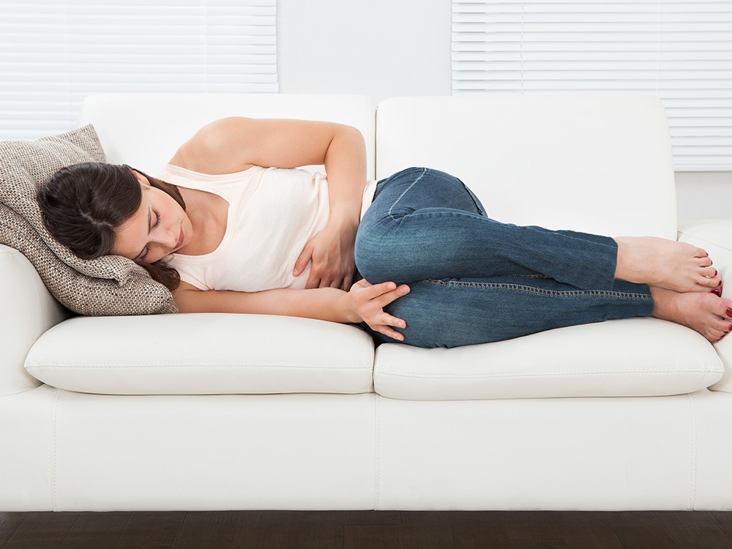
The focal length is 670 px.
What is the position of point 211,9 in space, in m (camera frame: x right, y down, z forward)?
(-0.56, -0.95, 2.43)

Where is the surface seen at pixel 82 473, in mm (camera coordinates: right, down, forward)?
(-526, 370, 1251)

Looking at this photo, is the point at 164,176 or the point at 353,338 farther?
the point at 164,176

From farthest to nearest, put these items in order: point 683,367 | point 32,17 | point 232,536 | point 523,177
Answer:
1. point 32,17
2. point 523,177
3. point 232,536
4. point 683,367

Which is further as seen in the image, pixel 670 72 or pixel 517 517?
pixel 670 72

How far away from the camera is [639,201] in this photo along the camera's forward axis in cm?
181

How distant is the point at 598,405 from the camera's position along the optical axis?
1.24m

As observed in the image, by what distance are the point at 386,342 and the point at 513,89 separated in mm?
1461

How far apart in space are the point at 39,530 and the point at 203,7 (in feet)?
5.89

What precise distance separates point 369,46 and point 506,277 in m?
1.45

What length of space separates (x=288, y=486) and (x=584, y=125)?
1.26 metres

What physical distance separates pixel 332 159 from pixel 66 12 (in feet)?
4.64

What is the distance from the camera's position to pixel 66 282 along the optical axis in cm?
135

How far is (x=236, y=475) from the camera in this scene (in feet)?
4.11

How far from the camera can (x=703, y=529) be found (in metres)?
1.48

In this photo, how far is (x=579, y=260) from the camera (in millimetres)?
1249

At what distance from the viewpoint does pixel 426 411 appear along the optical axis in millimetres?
1247

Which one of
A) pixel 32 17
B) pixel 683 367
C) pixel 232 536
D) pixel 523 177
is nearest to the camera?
pixel 683 367

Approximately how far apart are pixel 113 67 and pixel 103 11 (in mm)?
199

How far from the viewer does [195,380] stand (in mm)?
1232

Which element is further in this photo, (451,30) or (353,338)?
(451,30)

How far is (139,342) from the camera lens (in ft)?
4.08

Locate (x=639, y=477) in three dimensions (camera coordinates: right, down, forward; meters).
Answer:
(0.50, 0.37, 1.24)
